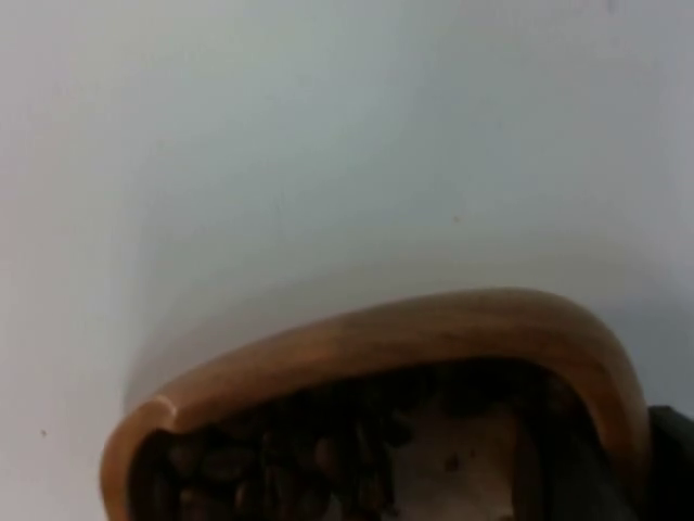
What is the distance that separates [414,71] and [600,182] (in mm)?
41

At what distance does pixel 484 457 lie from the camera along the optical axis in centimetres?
11.8

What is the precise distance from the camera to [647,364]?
13.0 centimetres

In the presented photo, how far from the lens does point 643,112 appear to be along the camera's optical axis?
0.125m

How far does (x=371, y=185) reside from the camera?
0.130 m

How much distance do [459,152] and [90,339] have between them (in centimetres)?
8.4

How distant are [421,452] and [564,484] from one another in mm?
34

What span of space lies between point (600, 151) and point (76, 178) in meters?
0.102

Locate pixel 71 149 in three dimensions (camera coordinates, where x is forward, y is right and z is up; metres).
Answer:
(0.132, -0.055, 0.026)

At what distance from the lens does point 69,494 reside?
14.1 centimetres

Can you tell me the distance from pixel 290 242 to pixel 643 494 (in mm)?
78

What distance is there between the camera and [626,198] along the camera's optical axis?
0.127m

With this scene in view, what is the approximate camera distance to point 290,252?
0.132 metres

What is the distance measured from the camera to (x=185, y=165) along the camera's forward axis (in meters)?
0.131

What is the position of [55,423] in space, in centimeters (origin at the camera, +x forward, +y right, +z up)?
(14.0, -6.1, -3.0)

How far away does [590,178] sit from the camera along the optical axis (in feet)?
0.417

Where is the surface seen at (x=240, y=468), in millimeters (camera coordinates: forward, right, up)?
(124, -20, -35)

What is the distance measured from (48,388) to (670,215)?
12.9 centimetres
